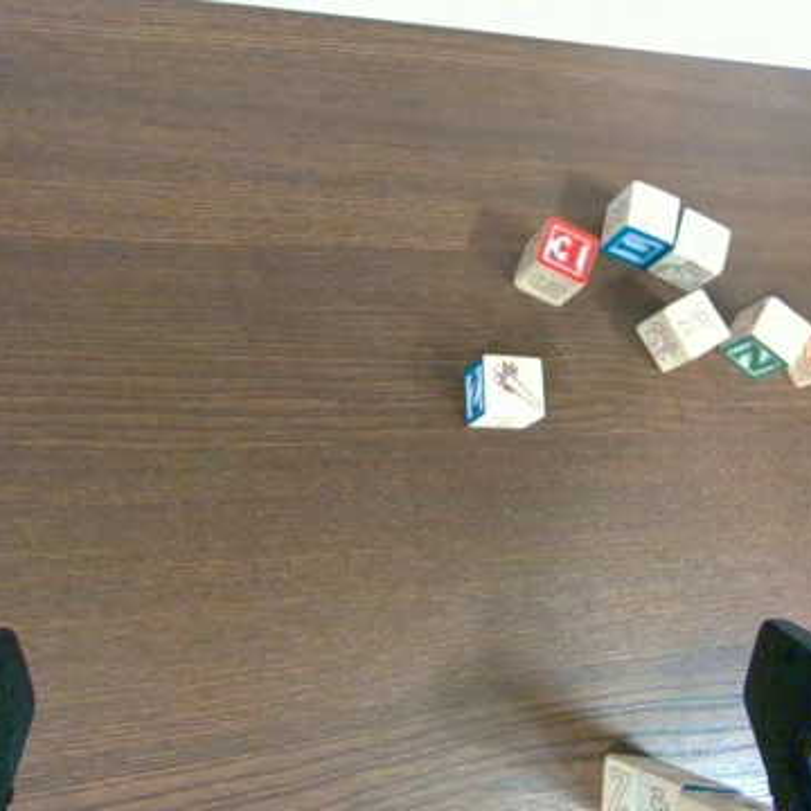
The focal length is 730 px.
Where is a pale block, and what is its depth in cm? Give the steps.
Pixel: (685, 330)
Edge pixels: (649, 352), (714, 312)
Size in pixels = sqrt((714 - 649)^2 + (352 - 312)^2) = 76 px
Physical size ≈ 4.0 cm
Depth = focal length * physical size / size in pixels = 730 * 4.0 / 76 = 38.4 cm
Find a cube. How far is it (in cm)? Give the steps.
Pixel: (498, 381)
Edge pixels: (465, 390), (541, 390)
Size in pixels = 541 - 465 = 76 px
Physical size ≈ 3.8 cm
Depth = focal length * physical size / size in pixels = 730 * 3.8 / 76 = 36.5 cm
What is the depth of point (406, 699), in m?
0.337
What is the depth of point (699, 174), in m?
0.462
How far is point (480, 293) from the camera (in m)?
0.401
